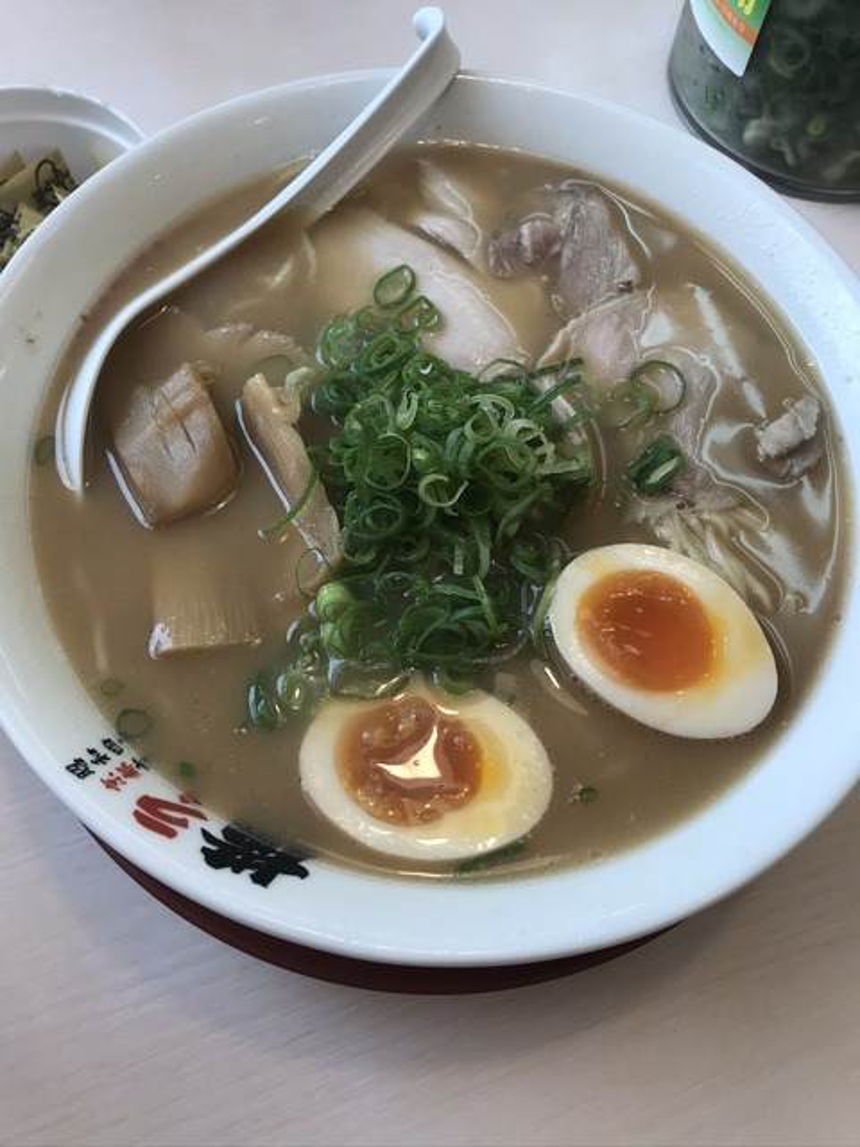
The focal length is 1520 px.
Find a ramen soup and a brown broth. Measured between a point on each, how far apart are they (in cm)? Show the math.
Ramen soup: pixel (454, 526), depth ≈ 33.8 cm
Brown broth: pixel (554, 707), depth ≈ 32.7 cm
Gap across the image ≈ 4.5 cm
Depth gap = 33.8 - 32.7 = 1.1 cm
Straight-line distance = √(gap across the image² + depth gap²) = √(4.5² + 1.1²) = 4.6 cm
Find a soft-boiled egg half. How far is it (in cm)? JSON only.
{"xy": [427, 773], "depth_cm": 31.2}
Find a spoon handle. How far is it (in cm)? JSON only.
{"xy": [296, 194], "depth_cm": 38.2}
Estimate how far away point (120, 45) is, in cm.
46.4
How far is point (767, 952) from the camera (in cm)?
32.2
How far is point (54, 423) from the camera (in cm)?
35.3
